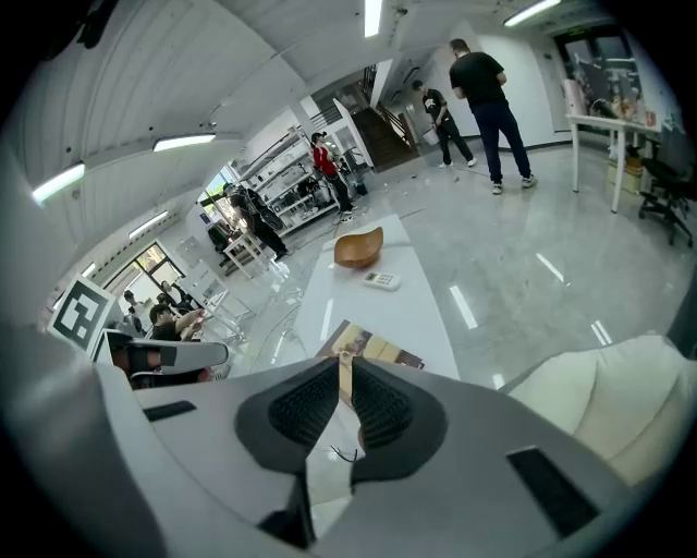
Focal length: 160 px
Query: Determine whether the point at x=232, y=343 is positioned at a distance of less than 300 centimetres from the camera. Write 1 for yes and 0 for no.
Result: 1
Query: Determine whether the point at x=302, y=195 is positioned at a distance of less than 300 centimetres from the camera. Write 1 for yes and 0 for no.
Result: 0
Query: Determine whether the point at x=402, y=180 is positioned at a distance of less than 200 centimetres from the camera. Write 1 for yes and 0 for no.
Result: 0
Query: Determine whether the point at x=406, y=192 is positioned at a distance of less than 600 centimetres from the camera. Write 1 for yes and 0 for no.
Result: 1
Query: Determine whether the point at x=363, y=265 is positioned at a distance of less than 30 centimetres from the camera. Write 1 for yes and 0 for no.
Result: 0
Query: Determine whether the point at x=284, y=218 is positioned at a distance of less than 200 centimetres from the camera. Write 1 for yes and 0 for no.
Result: 0
